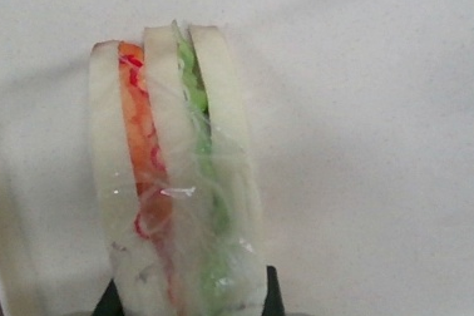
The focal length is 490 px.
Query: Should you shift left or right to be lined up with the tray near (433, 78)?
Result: Should be right.
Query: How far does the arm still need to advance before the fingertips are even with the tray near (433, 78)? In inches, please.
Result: The tray near (433, 78): 1.5 inches.
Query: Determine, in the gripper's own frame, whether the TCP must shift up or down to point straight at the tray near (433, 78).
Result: Go up.
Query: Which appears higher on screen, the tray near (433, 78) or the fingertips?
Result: In the 2D image, the tray near (433, 78) appears higher than the fingertips.
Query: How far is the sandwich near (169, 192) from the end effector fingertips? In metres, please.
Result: Around 0.050 metres to the sandwich near (169, 192).
